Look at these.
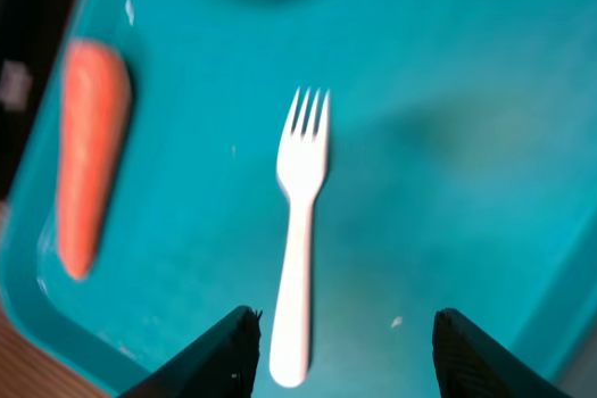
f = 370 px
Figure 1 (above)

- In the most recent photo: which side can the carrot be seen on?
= left
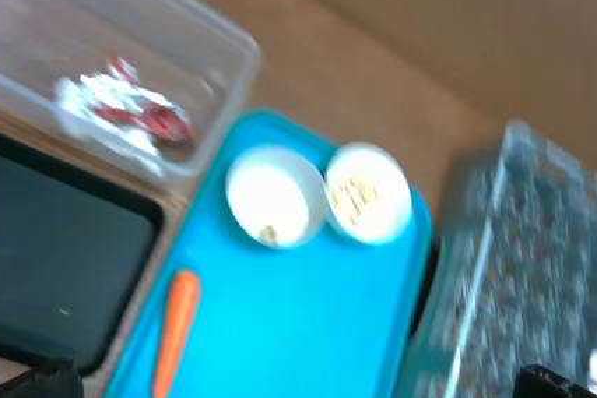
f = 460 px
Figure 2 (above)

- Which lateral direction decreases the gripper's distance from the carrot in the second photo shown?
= left
